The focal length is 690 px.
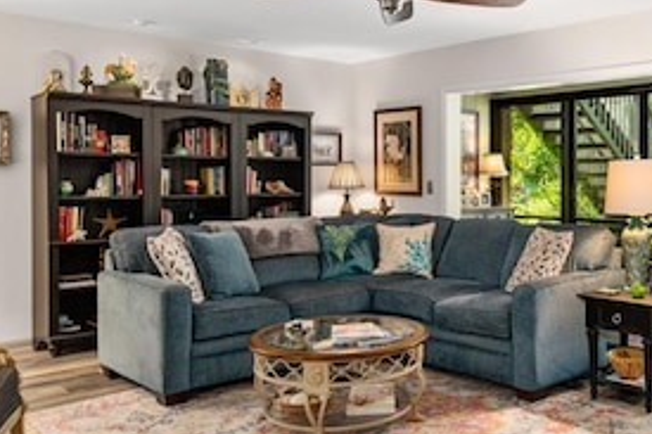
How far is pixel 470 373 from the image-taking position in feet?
13.8

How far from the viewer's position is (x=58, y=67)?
5909 millimetres

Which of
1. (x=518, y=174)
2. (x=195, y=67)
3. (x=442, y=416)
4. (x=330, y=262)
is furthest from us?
(x=518, y=174)

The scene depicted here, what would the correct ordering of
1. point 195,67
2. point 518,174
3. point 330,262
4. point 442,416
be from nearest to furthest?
point 442,416 → point 330,262 → point 195,67 → point 518,174

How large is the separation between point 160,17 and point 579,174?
4.37 meters

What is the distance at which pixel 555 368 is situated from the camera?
12.7ft

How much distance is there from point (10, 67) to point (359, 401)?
3809mm

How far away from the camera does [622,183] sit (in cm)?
366

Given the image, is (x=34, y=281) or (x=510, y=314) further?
(x=34, y=281)

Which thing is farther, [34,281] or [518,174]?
[518,174]

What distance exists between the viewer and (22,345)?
230 inches

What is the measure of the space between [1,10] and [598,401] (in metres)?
4.97

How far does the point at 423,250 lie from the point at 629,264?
1.78 metres

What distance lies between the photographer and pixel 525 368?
3774 millimetres

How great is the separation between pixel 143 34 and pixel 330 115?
198 centimetres

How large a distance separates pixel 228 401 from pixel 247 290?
2.79 ft

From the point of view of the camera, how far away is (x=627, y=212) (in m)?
3.65

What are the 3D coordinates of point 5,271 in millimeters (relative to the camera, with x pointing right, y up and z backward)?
(-2274, -382, -5827)

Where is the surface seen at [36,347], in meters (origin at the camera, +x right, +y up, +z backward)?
(-2.04, -0.94, -5.79)

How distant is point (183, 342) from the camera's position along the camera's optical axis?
4161 millimetres

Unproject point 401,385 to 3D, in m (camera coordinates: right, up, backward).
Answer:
(0.48, -1.00, -4.18)

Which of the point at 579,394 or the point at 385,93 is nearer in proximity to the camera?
the point at 579,394

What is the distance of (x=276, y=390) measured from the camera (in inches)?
165
